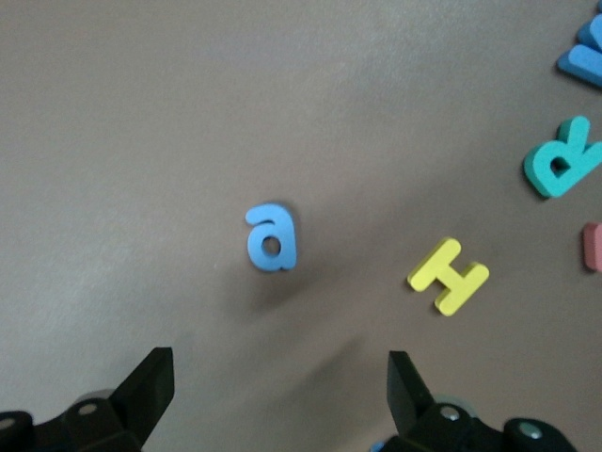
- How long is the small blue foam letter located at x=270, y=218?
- 3.4 cm
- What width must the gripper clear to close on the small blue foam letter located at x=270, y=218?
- 2.3 cm
